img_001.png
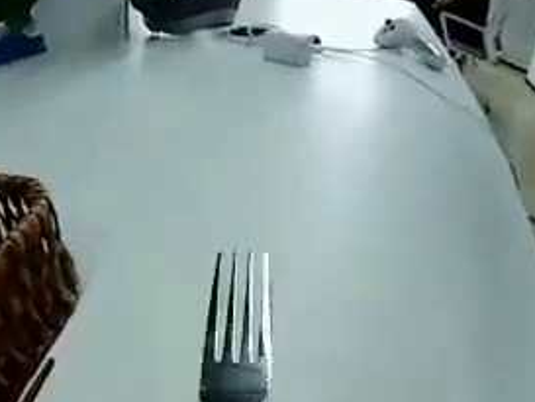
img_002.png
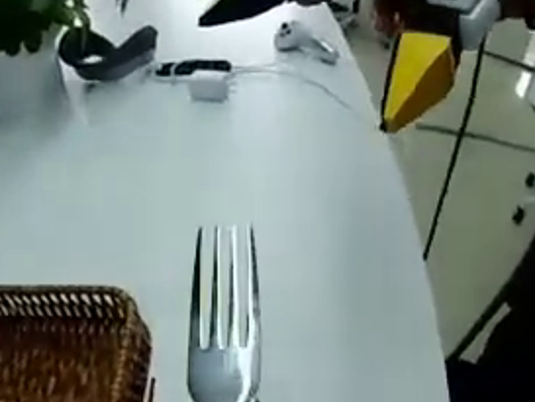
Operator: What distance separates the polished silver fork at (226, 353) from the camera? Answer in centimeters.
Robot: 13.0 cm
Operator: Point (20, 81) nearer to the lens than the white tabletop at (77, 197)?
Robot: No
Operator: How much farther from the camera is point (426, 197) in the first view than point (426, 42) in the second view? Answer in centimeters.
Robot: 10.8 cm
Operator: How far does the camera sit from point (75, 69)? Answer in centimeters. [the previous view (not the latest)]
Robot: 45.1 cm
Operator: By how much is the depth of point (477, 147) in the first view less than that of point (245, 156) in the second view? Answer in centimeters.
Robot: 13.4 cm
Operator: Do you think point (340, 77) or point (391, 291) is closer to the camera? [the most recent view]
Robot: Point (391, 291)
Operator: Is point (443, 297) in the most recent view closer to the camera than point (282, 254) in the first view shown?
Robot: No
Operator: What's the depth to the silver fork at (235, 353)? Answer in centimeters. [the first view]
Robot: 14.5 cm
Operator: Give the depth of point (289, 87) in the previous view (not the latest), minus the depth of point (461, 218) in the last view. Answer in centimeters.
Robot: -109.7 cm
